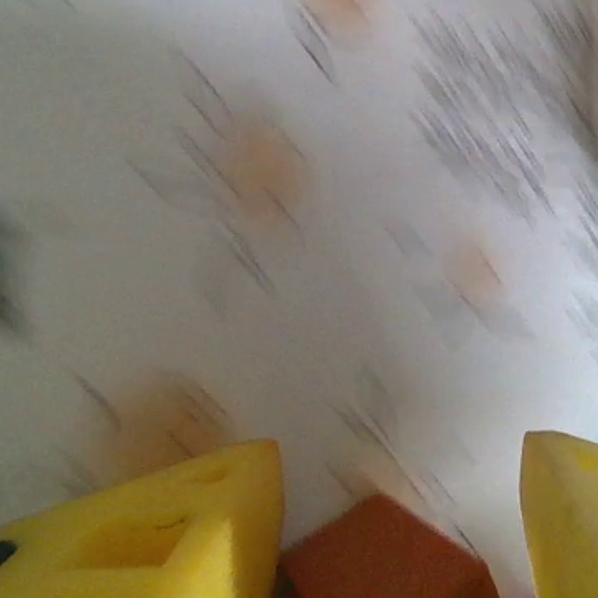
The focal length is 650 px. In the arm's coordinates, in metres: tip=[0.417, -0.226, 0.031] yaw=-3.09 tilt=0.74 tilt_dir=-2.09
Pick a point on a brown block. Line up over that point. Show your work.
Brown block: pixel (375, 569)
Spot straight below the gripper: (370, 454)
Error right in the picture: about -0.007 m
Error up in the picture: about -0.012 m
Picture right, in the arm's axes = (cos(yaw), sin(yaw)) = (cos(-3.09), sin(-3.09)) = (-0.999, -0.052)
Picture up, in the arm's axes = (-sin(yaw), cos(yaw)) = (0.052, -0.999)
Move = error right * picture right + error up * picture up = -0.007 * (-0.999, -0.052) + (-0.012) * (0.052, -0.999) = (0.006, 0.012) m
Target = tip + move = (0.417, -0.226) + (0.006, 0.012) = (0.423, -0.214) m
Distance to move = sqrt(0.006^2 + 0.012^2) = 0.013 m
Lined up to begin with (within 0.02 m)? 0.013 < 0.02, so yes
